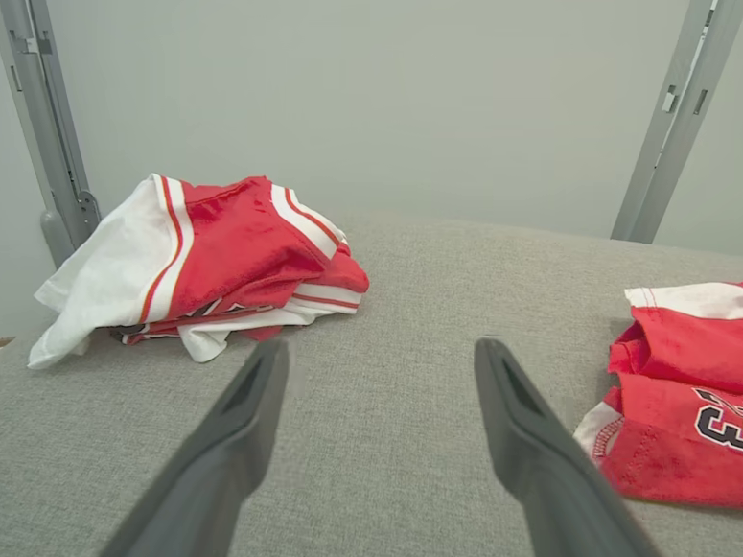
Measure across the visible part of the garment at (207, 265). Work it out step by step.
True size: about 19.8 cm
Edges: (57, 272), (354, 260)
Size in pixels = sqrt((354 - 57)^2 + (272 - 260)^2) = 297 px
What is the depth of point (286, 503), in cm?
21.5
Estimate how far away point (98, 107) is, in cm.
79.5
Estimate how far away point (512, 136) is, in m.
0.73
